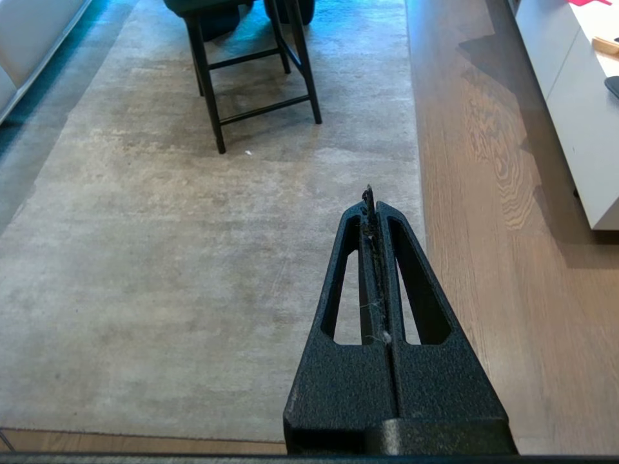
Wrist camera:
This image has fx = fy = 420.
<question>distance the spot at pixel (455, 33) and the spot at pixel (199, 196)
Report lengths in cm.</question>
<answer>Roughly 145.1 cm.</answer>
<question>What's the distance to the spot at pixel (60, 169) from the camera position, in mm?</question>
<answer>About 1648 mm.</answer>
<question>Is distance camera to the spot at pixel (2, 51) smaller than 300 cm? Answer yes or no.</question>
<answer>yes</answer>
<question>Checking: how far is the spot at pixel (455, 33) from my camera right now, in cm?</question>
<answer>Approximately 197.9 cm.</answer>
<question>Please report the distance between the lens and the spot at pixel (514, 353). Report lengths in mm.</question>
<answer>Close to 1099 mm.</answer>
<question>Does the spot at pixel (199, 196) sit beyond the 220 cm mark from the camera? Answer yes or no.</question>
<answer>no</answer>
